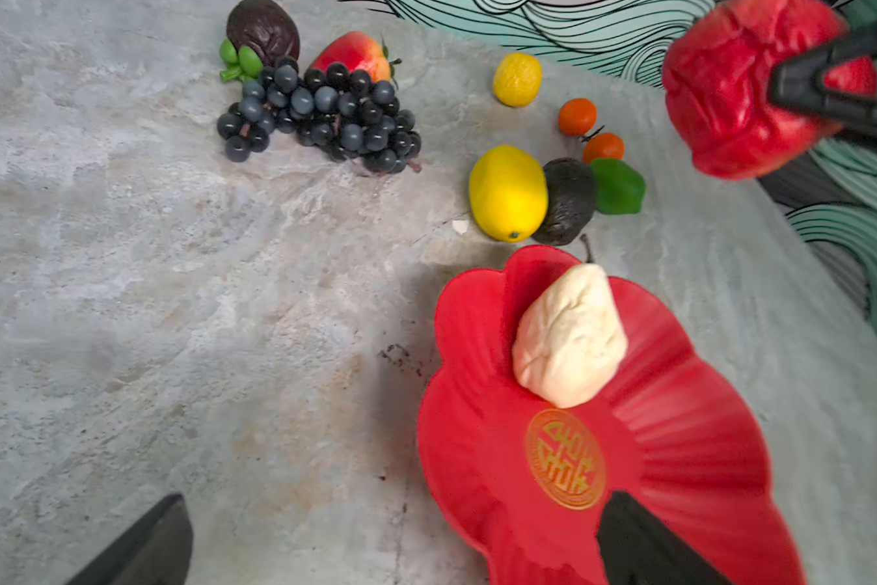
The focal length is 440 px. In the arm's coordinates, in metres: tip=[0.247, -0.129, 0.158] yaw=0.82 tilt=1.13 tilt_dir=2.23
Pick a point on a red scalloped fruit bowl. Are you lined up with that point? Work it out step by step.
Red scalloped fruit bowl: pixel (523, 464)
Going straight down, the gripper lands at: (284, 568)
Error right in the image ≈ 0.144 m
Error up in the image ≈ 0.055 m
Image right, in the arm's axes = (cos(yaw), sin(yaw)) = (cos(0.82), sin(0.82)) = (0.682, 0.731)
Image up, in the arm's axes = (-sin(yaw), cos(yaw)) = (-0.731, 0.682)
Move = error right * image right + error up * image up = 0.144 * (0.682, 0.731) + 0.055 * (-0.731, 0.682) = (0.058, 0.143) m
Goal = tip + move = (0.247, -0.129) + (0.058, 0.143) = (0.305, 0.014) m
Length of the move = sqrt(0.058^2 + 0.143^2) = 0.154 m
Lined up (within 0.02 m)? 0.154 >= 0.02, so no
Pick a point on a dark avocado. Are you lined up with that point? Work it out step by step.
Dark avocado: pixel (570, 179)
Going straight down, the gripper lands at: (284, 568)
Error right in the image ≈ 0.205 m
Error up in the image ≈ 0.270 m
Image right, in the arm's axes = (cos(yaw), sin(yaw)) = (cos(0.82), sin(0.82)) = (0.682, 0.731)
Image up, in the arm's axes = (-sin(yaw), cos(yaw)) = (-0.731, 0.682)
Move = error right * image right + error up * image up = 0.205 * (0.682, 0.731) + 0.270 * (-0.731, 0.682) = (-0.058, 0.334) m
Goal = tip + move = (0.247, -0.129) + (-0.058, 0.334) = (0.189, 0.205) m
Length of the move = sqrt((-0.058)^2 + 0.334^2) = 0.339 m
Lined up (within 0.02 m)? 0.339 >= 0.02, so no
